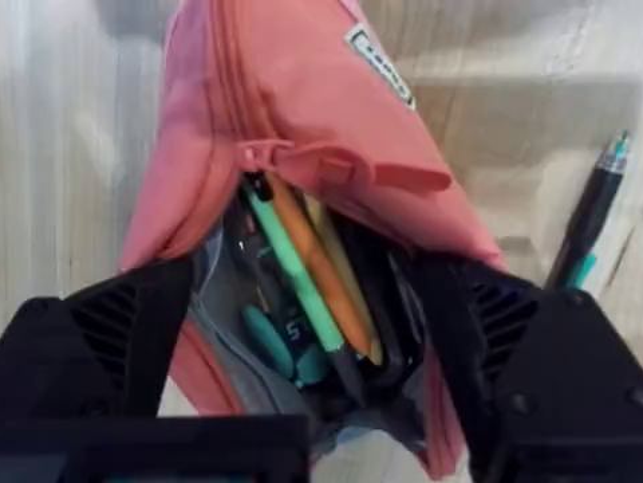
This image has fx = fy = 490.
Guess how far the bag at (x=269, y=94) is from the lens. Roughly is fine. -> 172 millimetres
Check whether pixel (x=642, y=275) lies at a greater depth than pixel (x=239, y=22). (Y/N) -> Y
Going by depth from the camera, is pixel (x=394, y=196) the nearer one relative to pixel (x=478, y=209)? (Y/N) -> Y
